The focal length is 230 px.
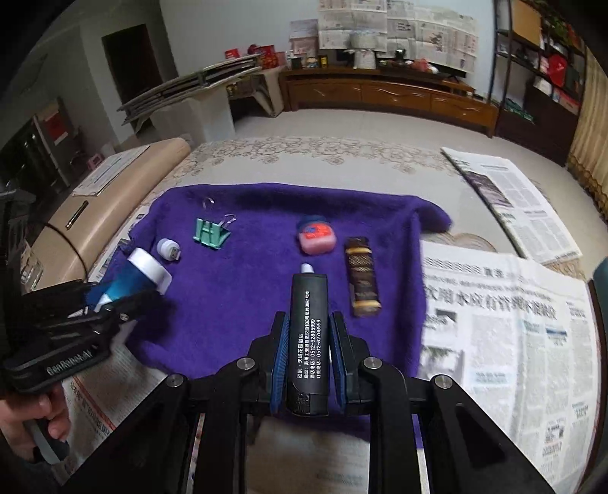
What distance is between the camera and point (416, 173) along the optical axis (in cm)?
31.0

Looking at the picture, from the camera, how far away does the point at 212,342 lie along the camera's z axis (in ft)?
0.602

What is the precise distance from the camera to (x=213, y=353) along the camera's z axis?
177mm

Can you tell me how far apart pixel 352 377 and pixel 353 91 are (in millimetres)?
1994

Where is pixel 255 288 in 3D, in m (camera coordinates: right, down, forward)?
(-0.049, 0.027, 0.211)

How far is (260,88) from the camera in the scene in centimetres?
158.0

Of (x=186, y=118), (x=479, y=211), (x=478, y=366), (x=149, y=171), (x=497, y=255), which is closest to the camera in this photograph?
(x=478, y=366)

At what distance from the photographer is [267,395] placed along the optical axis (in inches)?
2.55

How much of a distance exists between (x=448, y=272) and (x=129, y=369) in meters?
0.344

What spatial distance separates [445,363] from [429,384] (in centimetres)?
11.9

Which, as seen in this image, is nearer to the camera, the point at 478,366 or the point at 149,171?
the point at 478,366

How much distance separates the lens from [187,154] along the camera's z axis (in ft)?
1.490

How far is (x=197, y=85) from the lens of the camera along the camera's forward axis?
0.871m

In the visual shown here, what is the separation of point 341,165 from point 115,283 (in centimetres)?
32.6

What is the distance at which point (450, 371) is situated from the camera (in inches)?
5.84

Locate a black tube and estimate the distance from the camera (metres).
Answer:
[308,334], 0.114 metres

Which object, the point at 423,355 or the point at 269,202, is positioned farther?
the point at 269,202

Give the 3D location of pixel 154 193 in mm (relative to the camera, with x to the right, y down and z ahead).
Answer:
(-302, -129, 373)

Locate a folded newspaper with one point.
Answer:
(509,198)
